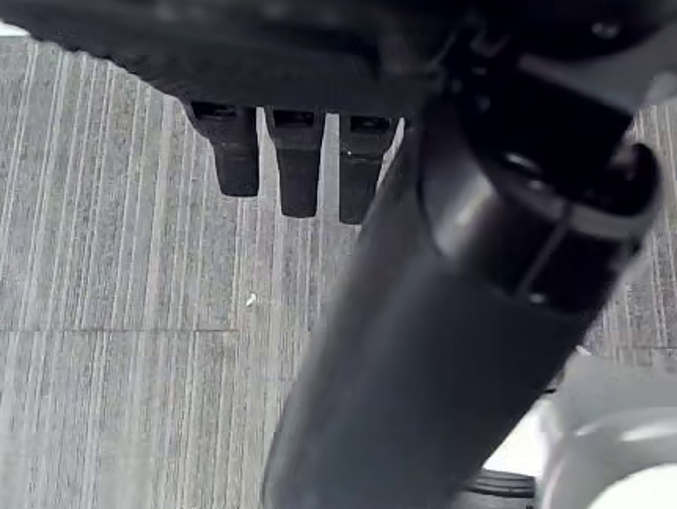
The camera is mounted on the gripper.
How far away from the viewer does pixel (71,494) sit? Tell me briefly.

59.2 cm, roughly.

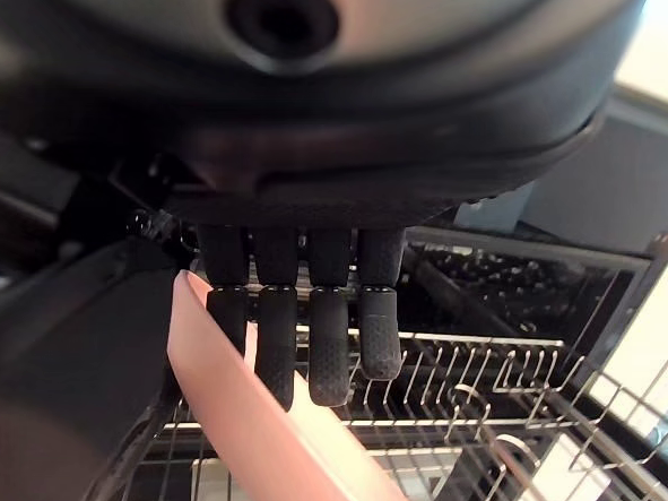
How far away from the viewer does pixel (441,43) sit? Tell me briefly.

4.2 cm, roughly.

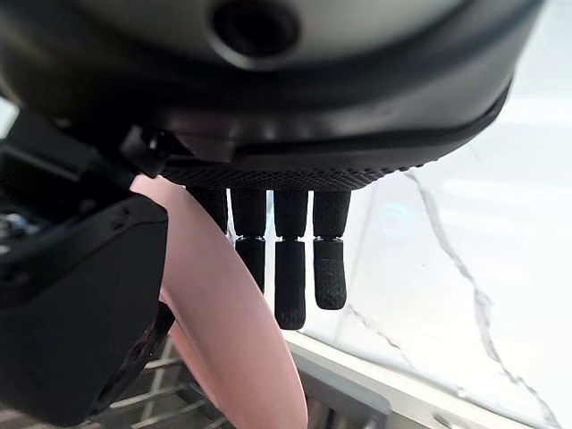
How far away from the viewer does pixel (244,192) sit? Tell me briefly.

11.2 cm, roughly.

